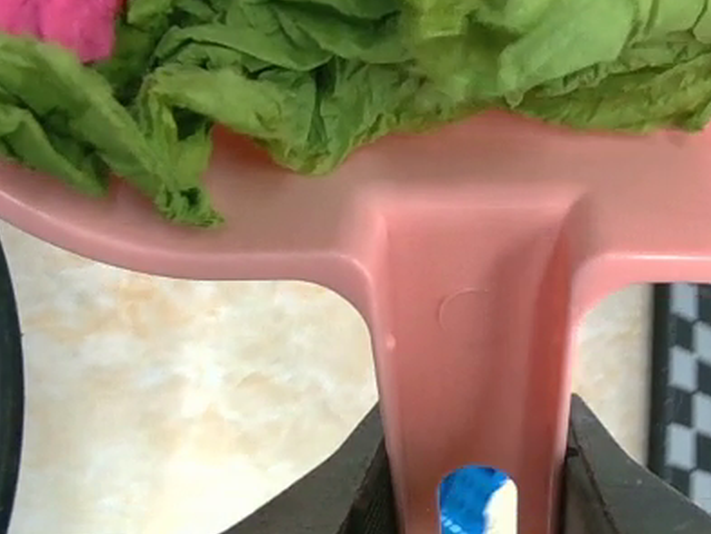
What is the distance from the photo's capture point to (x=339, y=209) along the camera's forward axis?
10.2cm

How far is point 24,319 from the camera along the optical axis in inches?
17.12

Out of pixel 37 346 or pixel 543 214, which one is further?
pixel 37 346

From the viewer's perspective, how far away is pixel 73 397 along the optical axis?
0.436 meters

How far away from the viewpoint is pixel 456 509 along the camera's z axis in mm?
113

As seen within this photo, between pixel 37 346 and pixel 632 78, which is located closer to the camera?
pixel 632 78

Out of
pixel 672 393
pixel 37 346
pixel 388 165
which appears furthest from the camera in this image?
pixel 672 393

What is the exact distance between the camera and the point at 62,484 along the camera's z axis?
423 millimetres

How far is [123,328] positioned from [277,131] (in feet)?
1.240

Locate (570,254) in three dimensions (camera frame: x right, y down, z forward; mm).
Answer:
(27, -2, 95)

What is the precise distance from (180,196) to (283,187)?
0.045 ft

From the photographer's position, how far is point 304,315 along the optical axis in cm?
51.9

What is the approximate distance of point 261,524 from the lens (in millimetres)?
87

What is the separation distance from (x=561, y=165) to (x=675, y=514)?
0.047 m

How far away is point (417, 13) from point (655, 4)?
29 millimetres

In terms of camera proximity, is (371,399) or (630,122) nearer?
(630,122)

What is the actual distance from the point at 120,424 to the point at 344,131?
14.78 inches

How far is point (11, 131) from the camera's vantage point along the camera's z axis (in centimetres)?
9.1

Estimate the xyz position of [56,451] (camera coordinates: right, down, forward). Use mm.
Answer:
(-151, 96, 426)

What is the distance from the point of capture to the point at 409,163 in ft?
0.350

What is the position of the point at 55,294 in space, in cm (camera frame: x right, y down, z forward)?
(-15.6, 1.5, 44.4)

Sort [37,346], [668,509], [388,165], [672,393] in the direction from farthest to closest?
[672,393], [37,346], [388,165], [668,509]
